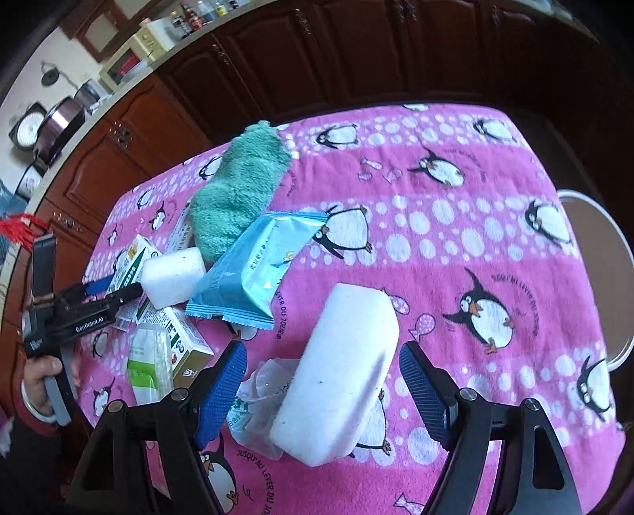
How far does the spot at pixel <146, 237> lie from the point of view of this shot? Reply in plain English.

Maybe 30.8 cm.

Please report the distance between the lens and the spot at pixel <416, 219>. Reply in plain English.

It's about 18.2 cm away.

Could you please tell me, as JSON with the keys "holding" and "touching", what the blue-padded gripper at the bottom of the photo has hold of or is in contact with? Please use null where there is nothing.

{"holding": null, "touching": null}

Give me the range from the camera to the spot at pixel <197, 269>. Reply in plain English.

18.7 cm, roughly.

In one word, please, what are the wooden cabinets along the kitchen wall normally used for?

Storage

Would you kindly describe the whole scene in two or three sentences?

A table covered with a pink, penguin-patterned cloth stands in a kitchen with dark reddish-brown wooden cabinets. On it are white blocks, a shiny blue packet, a teal fluffy cloth, small boxes and some clear plastic. A hand at the left holds a black device, and a pair of black gripper jaws with blue pads reaches in from the bottom.

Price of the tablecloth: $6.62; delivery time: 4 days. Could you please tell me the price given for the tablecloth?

It is $6.62.

Quick one: the white foam block at <340, 368> or the crumpled plastic wrapper at <259, 400>, which is farther out from the camera? Reply in plain English.

Farther: the crumpled plastic wrapper

